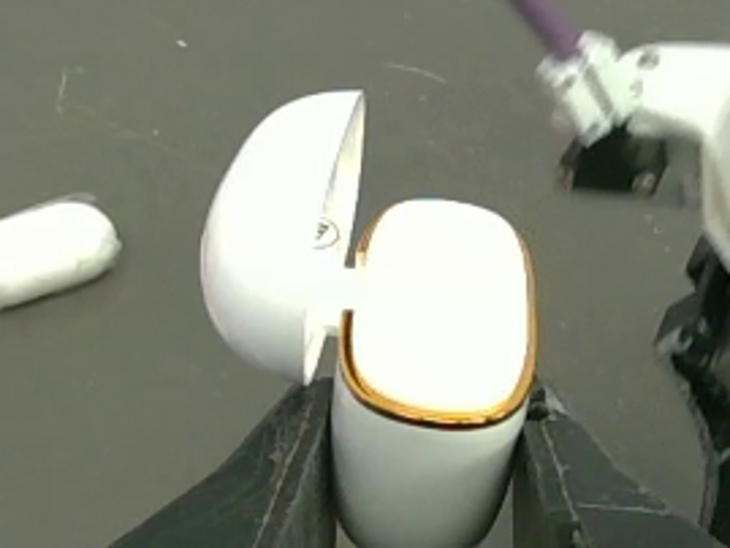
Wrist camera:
How much distance lies between pixel column 172, row 459 and pixel column 17, row 492, point to point (centimeters)?
5.5 cm
What's the distance from my viewpoint to pixel column 1, row 484 (centimeters)?
38.4 cm
Depth to pixel column 519, row 397, please. In centimeters, please.
11.8 cm
Range to pixel column 443, row 44 (centimeters)?
64.2 cm
Is pixel column 283, row 215 more in the foreground than pixel column 172, row 459? Return a boolean.
true
